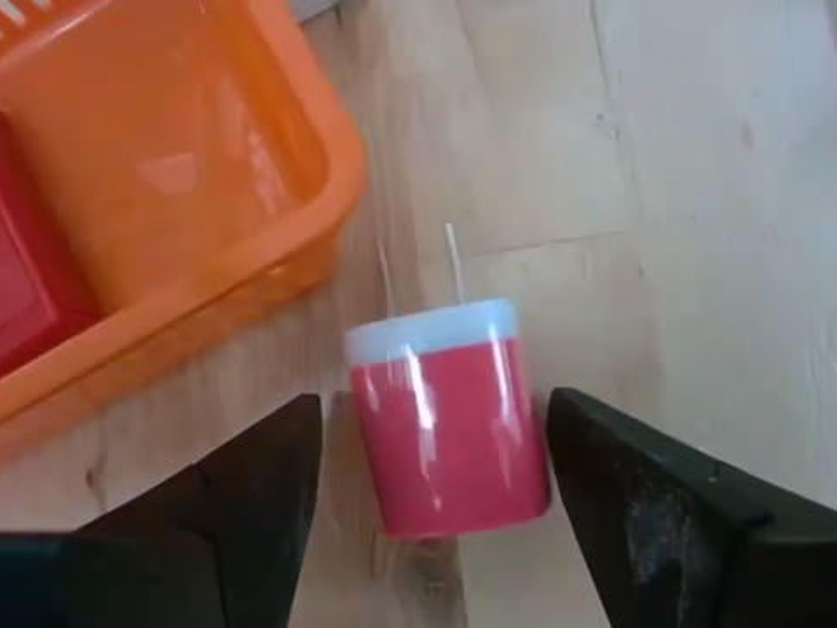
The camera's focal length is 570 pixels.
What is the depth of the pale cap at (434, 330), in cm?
9.4
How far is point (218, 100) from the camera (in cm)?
12.9
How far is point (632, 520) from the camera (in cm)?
7.8
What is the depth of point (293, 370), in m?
0.12
